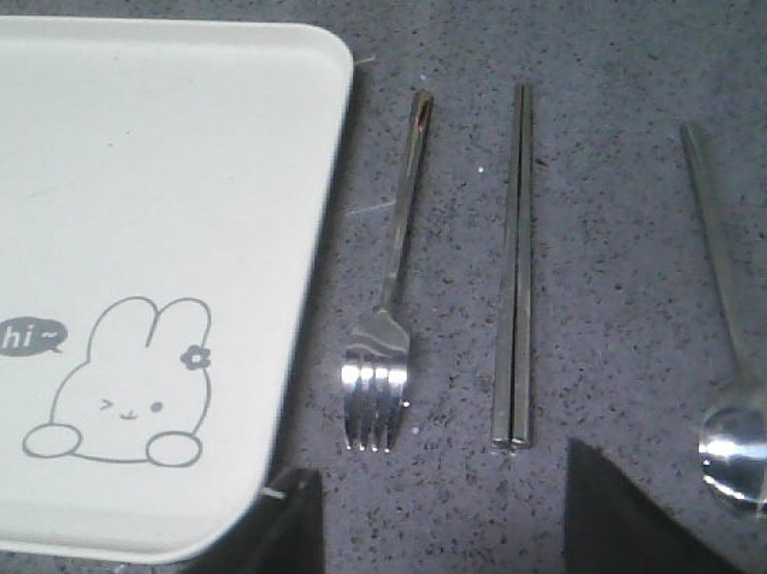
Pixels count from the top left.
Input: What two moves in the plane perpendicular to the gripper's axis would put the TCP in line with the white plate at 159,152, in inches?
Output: Left by 5.3 in; up by 1.2 in
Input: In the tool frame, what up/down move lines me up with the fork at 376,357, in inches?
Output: Down by 1.4 in
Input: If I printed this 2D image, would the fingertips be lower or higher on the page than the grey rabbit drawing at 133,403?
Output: Lower
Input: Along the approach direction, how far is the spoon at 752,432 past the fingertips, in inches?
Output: 4.8 in
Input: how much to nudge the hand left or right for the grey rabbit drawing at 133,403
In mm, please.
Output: Left by 118 mm
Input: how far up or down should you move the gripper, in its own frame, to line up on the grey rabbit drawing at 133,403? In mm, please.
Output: Down by 51 mm
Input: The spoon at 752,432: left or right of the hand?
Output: Right
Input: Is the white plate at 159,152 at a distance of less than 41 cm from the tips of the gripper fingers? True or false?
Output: True
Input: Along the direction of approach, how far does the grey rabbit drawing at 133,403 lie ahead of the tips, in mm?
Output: 140 mm
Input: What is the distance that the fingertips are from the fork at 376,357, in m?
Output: 0.155 m
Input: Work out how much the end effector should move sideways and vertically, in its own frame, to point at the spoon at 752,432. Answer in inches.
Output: Right by 4.3 in; down by 2.1 in
